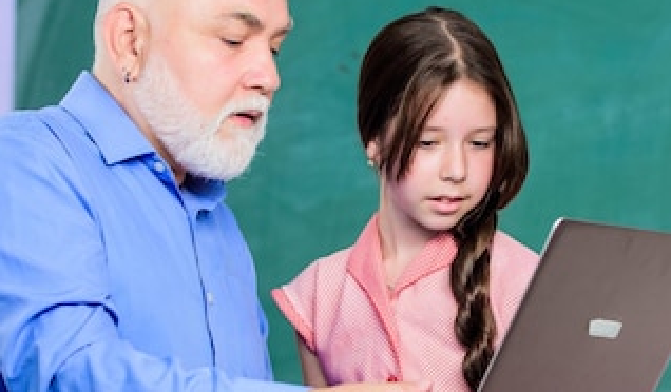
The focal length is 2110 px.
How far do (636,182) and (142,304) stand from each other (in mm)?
1459

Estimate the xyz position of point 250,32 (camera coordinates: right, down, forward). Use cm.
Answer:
(-9, -16, 213)

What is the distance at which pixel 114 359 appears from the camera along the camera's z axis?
71.4 inches

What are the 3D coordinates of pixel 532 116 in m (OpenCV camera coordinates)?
(0.32, -0.13, 3.50)

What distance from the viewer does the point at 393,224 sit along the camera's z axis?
2.46 metres

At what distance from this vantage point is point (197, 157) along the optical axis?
2.14m

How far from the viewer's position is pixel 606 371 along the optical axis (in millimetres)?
2037

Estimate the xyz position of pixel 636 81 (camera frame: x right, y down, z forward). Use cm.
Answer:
(47, -18, 335)

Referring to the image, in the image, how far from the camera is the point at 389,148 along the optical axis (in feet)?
7.86

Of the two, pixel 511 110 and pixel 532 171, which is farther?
pixel 532 171

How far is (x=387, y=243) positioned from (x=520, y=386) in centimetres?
58

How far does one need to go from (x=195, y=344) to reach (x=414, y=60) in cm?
50

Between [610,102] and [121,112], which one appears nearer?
[121,112]

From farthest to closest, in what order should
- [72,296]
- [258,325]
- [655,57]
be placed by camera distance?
[655,57] → [258,325] → [72,296]

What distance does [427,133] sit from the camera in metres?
2.38

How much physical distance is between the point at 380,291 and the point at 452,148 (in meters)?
0.19

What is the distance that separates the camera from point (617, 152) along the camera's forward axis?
3365 mm

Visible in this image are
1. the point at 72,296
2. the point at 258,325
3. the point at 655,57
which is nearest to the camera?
the point at 72,296

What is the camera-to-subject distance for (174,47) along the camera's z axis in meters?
2.14

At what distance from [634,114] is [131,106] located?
1.35 metres

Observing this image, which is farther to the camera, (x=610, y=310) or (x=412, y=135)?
(x=412, y=135)

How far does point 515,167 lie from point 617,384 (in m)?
0.41

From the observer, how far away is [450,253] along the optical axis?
2.41 metres
